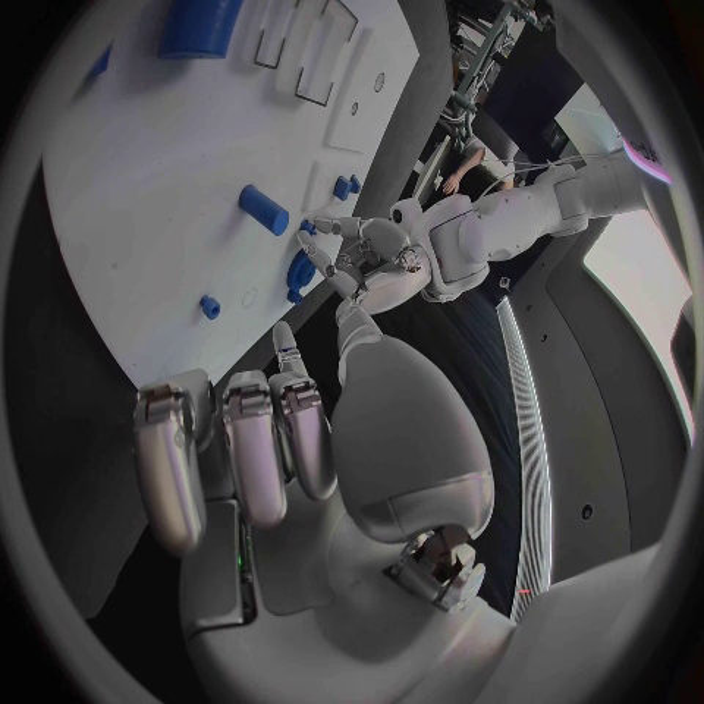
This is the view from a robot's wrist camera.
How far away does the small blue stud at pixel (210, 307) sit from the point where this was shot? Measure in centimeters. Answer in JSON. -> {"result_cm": 12.9}
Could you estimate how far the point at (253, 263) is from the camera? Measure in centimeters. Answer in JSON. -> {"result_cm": 17.5}
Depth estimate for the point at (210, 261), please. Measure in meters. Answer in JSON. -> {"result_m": 0.121}
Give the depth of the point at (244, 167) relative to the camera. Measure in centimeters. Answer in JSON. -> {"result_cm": 10.3}
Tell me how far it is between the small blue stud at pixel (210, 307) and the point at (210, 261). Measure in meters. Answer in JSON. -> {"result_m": 0.028}
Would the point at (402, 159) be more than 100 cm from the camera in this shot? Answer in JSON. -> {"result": false}
